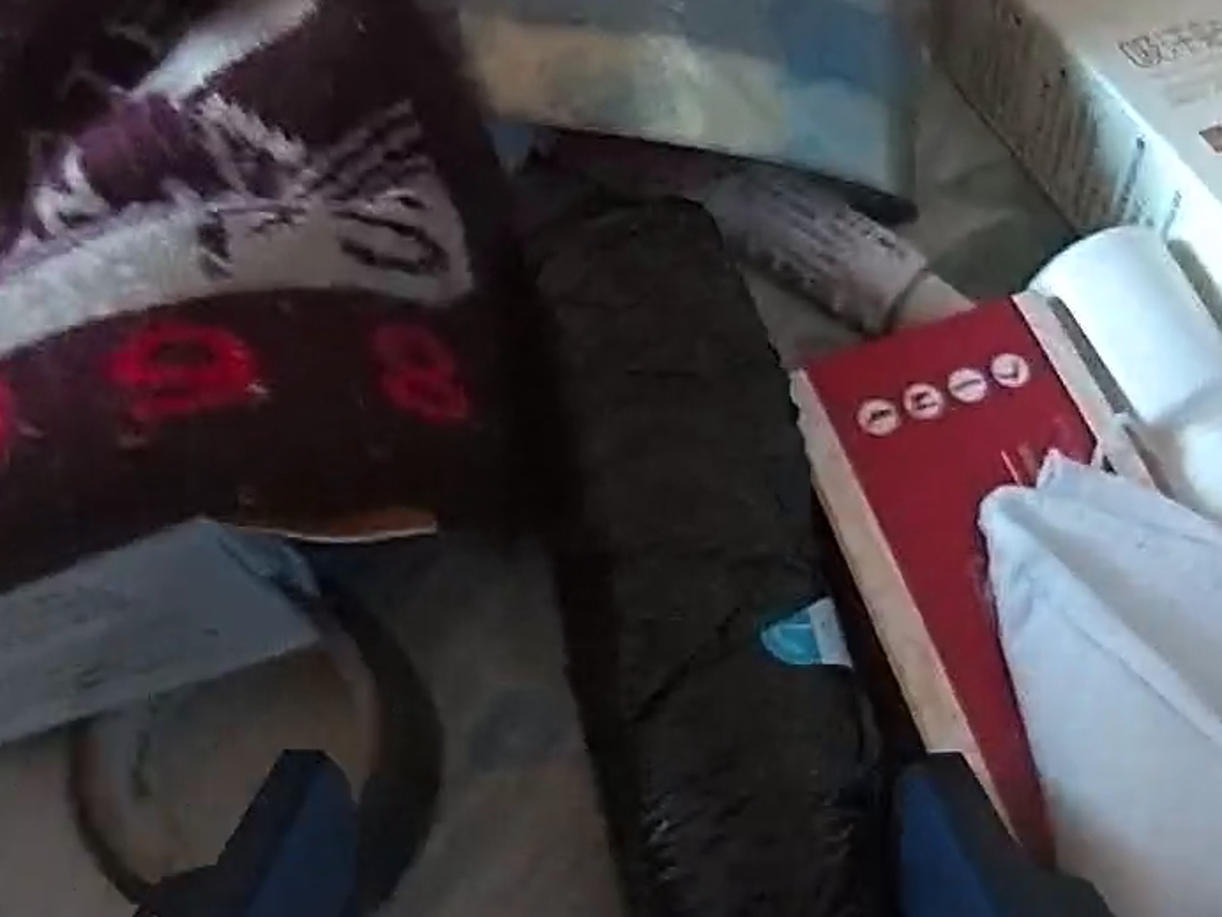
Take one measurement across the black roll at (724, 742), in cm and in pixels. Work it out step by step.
Real size ≈ 3.5 cm
Opposite edges: (591, 770), (874, 712)
Size in the image = √((874 - 591)² + (770 - 712)²) = 289 px
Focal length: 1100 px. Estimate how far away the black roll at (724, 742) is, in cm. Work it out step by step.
Distance = focal length · real size / size in the image = 1100 · 3.5 / 289 = 13.3 cm
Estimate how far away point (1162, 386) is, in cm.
14.0
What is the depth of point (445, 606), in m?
0.166
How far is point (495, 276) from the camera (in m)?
0.153
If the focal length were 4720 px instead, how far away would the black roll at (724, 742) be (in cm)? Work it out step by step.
Distance = focal length · real size / size in the image = 4720 · 3.5 / 289 = 57.2 cm
